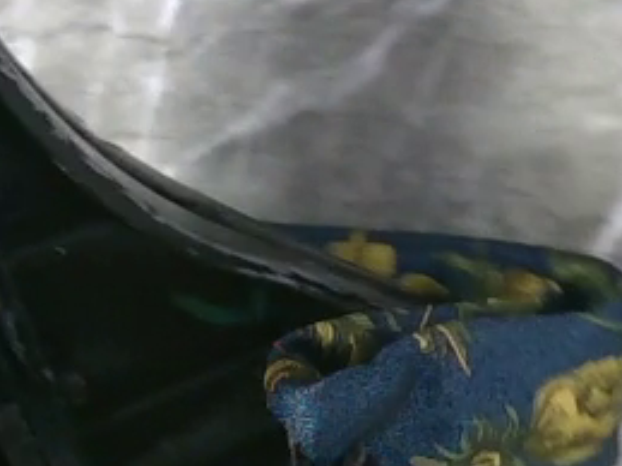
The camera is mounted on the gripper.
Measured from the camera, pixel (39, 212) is 12.7cm away.
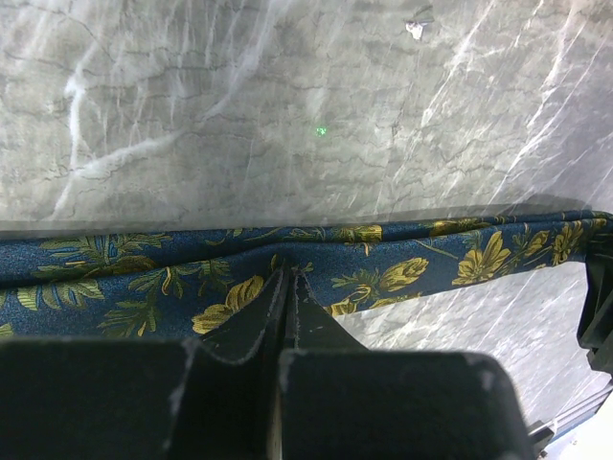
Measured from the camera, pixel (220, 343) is 7.5cm away.
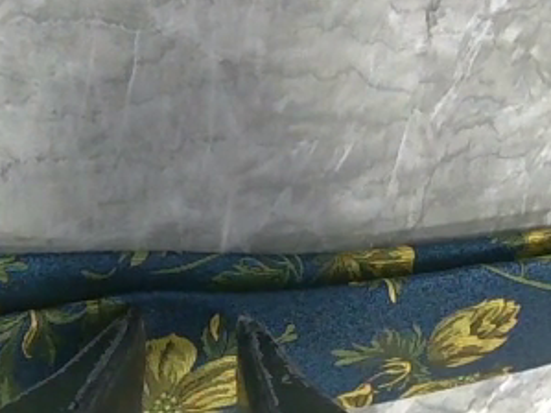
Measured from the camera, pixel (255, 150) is 14.7cm away.
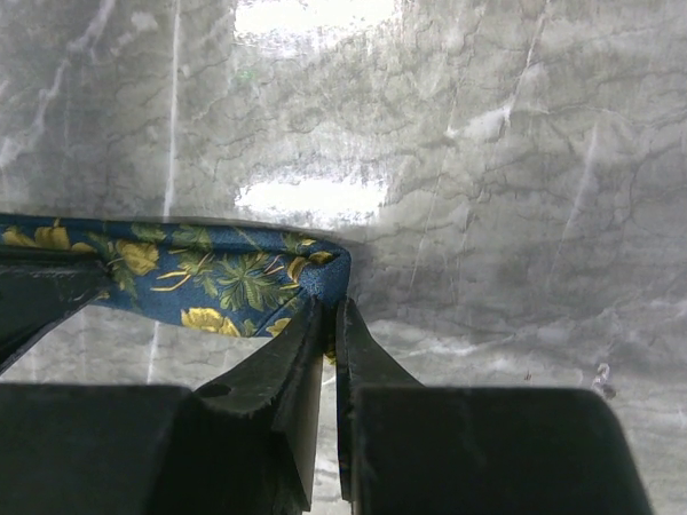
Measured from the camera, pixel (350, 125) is 12.7cm away.
